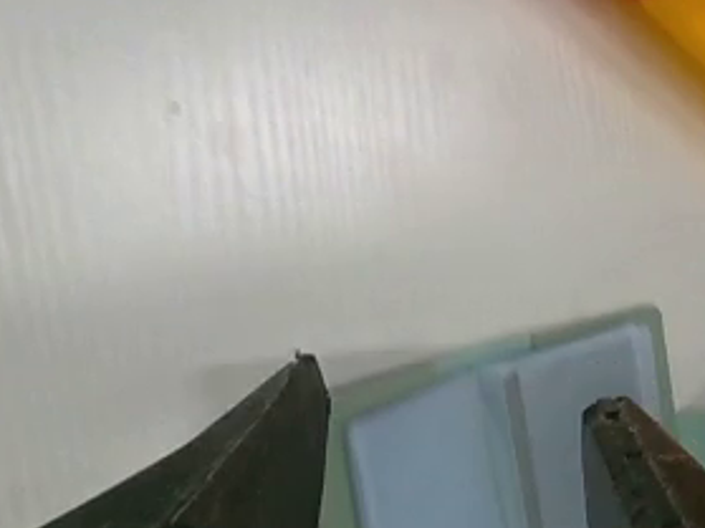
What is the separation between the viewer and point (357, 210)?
0.955 ft

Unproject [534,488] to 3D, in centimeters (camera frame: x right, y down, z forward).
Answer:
(5.7, 7.1, 30.5)

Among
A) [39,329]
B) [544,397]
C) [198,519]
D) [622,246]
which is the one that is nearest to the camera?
[198,519]

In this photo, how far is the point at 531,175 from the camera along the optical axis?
1.045 feet

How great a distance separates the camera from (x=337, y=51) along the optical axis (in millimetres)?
290

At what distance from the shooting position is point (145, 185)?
0.870 ft

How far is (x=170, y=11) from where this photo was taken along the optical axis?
26.9 cm

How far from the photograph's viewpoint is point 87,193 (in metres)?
0.259

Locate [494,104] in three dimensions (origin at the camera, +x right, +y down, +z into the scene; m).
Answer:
(0.045, -0.051, 0.313)

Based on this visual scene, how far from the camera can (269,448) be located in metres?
0.119

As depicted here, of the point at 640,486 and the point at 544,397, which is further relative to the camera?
the point at 544,397

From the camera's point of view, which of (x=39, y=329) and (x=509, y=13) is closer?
(x=39, y=329)

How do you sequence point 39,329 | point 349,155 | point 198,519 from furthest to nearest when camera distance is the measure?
point 349,155
point 39,329
point 198,519

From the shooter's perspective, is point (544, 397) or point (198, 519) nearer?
point (198, 519)

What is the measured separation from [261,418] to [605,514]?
0.046 metres

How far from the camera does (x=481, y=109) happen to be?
1.019 ft

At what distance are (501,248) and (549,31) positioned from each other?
0.075m

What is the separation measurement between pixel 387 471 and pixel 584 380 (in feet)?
0.291

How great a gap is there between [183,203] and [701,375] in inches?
7.82

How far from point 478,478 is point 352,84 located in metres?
0.122

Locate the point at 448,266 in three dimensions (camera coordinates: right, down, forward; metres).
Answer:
(0.030, 0.001, 0.304)

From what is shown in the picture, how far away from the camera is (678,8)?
0.305 meters

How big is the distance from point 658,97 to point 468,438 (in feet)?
0.471
